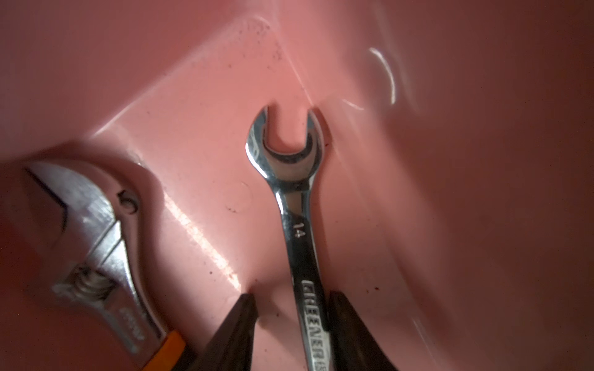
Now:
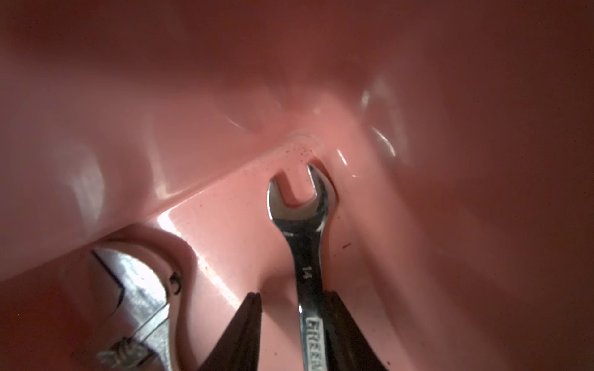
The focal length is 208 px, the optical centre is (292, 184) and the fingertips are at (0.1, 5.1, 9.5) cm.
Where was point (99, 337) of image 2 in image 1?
[51, 267]
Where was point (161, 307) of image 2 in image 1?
[110, 224]
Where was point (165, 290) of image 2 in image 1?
[112, 205]
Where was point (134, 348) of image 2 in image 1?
[93, 279]
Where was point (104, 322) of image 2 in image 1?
[53, 248]
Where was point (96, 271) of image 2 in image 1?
[32, 188]
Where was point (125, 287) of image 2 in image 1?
[68, 205]
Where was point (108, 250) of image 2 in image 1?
[43, 164]
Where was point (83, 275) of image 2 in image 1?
[19, 193]
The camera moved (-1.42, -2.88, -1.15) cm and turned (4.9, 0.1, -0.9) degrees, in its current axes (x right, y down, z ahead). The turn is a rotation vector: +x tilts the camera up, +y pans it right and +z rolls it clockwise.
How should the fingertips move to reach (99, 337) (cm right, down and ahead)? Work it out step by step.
Same point in image 1: (51, 267)
Lens distortion: small
Without the rotation = (51, 267) rotated by (-4.9, -0.1, 0.9) degrees = (39, 285)
Shift in x = 39 - 99 = -60 px
Pixels from centre = 39 - 292 = -253 px
Depth = (focal length * move right - pixels from centre * move ahead) / shift = (208 * (-1.42) - (-253) * (-1.15)) / (-60) = (-295.36 - 290.95) / (-60) = -586.31 / (-60) = 9.8 cm
Right of the camera ~ -9.1 cm
Down from the camera ~ 6.7 cm
From the fingertips = (right, down, depth) - fingertips = (-9.1, 6.7, 9.8) - (0.1, 5.1, 9.5) = (-9.2, 1.6, 0.3) cm
If I closed now, would that point be between the fingertips? no
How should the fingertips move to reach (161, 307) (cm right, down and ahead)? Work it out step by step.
Same point in image 1: (110, 224)
Lens distortion: small, but non-square pixels can throw off triangulation
Estimated depth ~ 9.2 cm
Right of the camera ~ -5.8 cm
Down from the camera ~ 5.1 cm
From the fingertips = (right, down, depth) - fingertips = (-5.8, 5.1, 9.2) - (0.1, 5.1, 9.5) = (-5.9, 0.0, -0.3) cm
If I closed now, would that point be between the fingertips? no
